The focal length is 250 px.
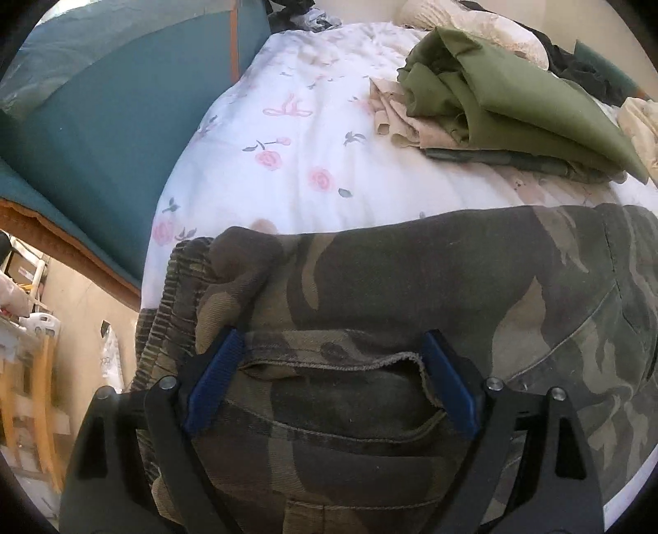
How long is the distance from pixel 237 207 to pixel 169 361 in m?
0.10

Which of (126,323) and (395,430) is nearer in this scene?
(395,430)

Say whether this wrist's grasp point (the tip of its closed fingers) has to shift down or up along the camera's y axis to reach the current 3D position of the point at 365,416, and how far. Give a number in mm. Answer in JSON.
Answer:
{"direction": "down", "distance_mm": 28}

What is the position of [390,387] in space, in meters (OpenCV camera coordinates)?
(0.025, 0.051, 0.093)

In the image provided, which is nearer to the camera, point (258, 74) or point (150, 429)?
point (150, 429)

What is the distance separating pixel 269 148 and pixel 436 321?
165 millimetres

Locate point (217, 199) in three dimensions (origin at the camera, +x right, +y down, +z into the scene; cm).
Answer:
(-7.4, -4.2, 15.1)

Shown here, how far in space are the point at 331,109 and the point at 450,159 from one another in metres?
0.12

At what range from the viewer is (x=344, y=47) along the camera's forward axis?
41.7 cm

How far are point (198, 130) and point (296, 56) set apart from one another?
348mm

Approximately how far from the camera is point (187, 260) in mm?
118

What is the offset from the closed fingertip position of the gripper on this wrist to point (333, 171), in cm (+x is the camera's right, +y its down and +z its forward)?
(0.2, -9.9, 3.8)

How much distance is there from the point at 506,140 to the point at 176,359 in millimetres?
247

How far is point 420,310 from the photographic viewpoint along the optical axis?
104 mm

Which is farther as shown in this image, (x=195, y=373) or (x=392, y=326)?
(x=392, y=326)

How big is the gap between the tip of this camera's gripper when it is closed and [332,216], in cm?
6.8

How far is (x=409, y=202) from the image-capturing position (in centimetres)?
15.9

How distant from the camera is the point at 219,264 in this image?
0.12 meters

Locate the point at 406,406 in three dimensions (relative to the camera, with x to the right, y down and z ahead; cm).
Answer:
(3.2, 6.0, 9.0)

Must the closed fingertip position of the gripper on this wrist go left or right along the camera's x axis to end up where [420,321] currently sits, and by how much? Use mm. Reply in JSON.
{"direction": "right", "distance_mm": 39}

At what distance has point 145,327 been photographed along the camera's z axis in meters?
0.11

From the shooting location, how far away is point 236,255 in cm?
11.4

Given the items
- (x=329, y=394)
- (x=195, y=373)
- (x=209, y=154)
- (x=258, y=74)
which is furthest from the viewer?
(x=258, y=74)

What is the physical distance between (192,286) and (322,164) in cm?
11.9

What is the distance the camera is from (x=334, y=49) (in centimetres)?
39.9

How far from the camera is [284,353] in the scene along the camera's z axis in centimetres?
10.0

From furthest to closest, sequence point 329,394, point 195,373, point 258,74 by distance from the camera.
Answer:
point 258,74, point 329,394, point 195,373
